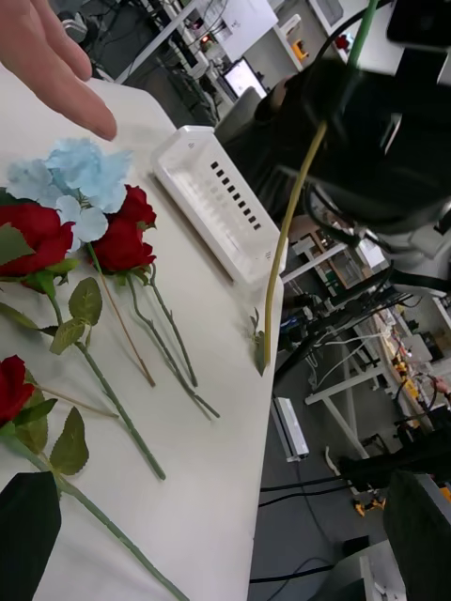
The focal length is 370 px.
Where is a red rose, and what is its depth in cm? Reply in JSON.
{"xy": [46, 232], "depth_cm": 33.7}
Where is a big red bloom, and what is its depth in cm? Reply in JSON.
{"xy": [122, 245], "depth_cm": 46.7}
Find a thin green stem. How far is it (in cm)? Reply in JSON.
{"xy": [72, 489], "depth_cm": 28.5}
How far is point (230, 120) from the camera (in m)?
1.46
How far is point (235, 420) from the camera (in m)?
0.57
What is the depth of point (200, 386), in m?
0.54
